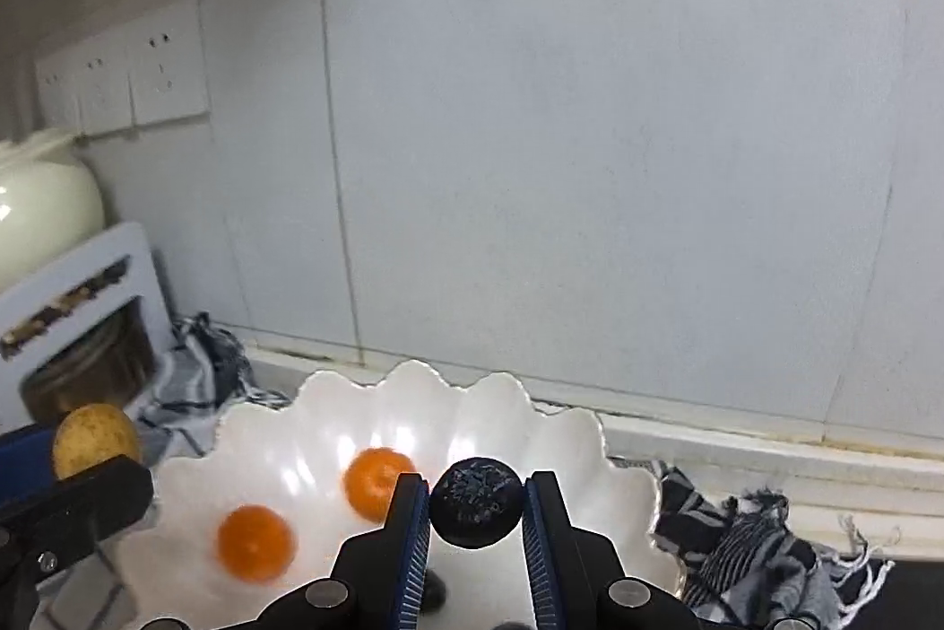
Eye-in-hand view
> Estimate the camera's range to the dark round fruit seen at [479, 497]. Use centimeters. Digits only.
12
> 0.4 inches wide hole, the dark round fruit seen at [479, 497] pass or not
No.
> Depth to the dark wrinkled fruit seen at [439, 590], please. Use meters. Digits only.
0.27
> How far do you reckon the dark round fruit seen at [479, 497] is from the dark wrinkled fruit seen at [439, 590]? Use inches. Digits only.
7
